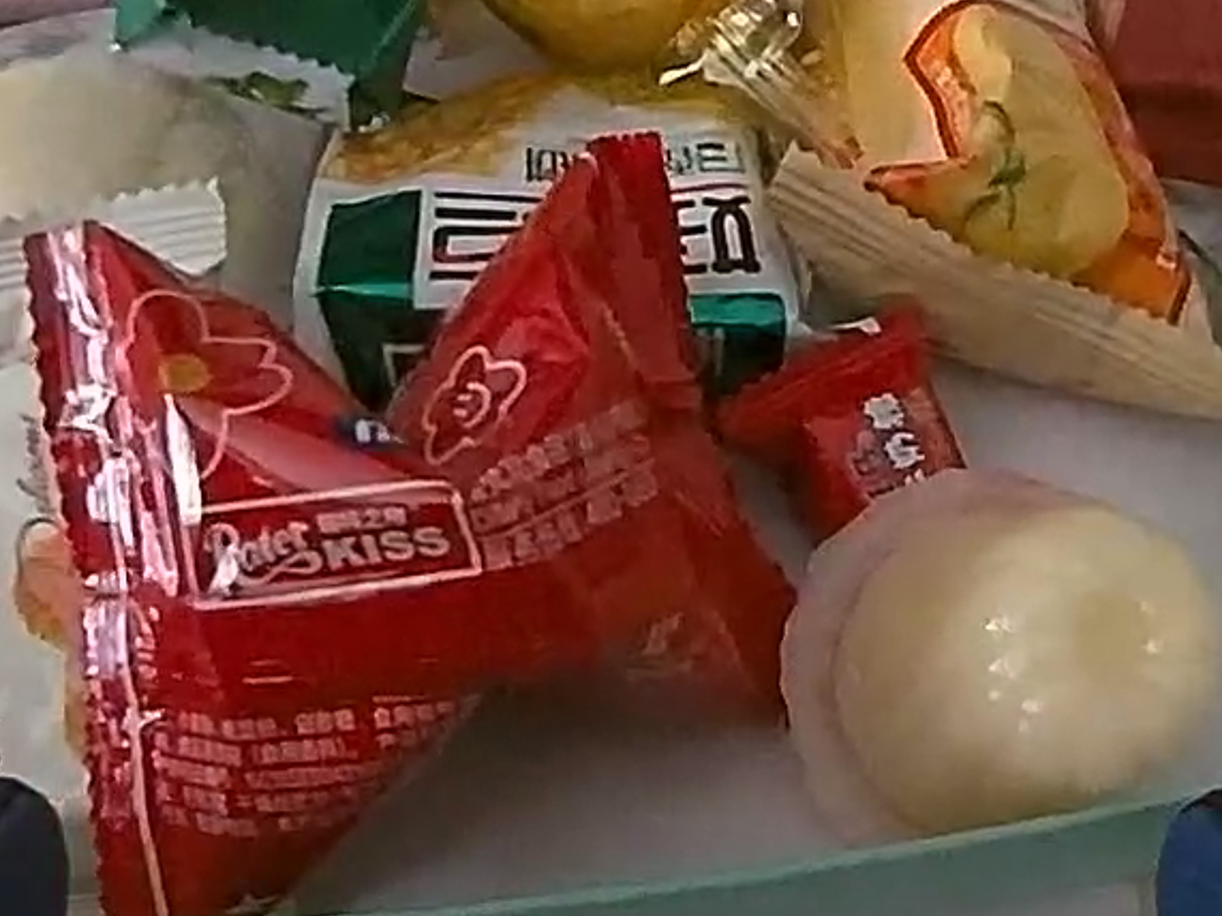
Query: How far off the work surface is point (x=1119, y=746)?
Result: Its height is 1.2 in.
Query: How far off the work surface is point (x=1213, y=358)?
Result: Its height is 0.8 in.
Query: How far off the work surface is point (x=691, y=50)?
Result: Its height is 1.4 in.
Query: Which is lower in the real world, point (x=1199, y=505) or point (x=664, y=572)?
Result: Point (x=1199, y=505) is lower.
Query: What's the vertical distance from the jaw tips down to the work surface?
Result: The tips are 0.9 in up.
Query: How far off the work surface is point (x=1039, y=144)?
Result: Its height is 1.6 in.
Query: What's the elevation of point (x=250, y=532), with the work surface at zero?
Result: Its height is 2.0 in.
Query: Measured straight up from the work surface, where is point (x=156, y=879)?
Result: It's 0.9 in up.
